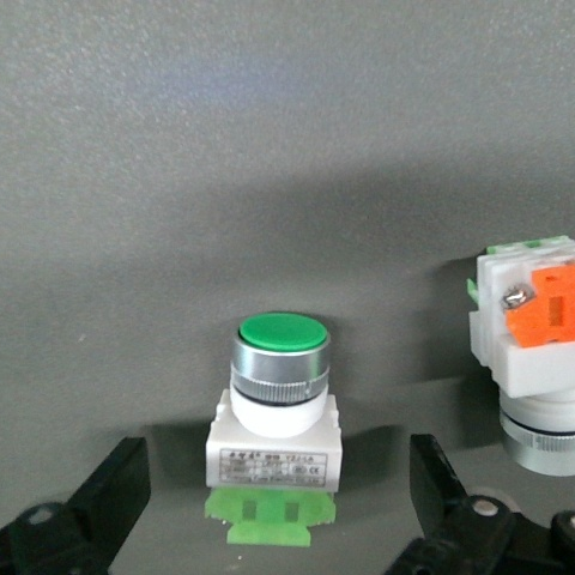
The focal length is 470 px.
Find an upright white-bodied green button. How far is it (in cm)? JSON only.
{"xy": [278, 415], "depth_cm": 12.3}
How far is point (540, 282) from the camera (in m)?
0.112
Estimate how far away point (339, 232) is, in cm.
13.5
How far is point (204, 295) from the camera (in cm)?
14.0
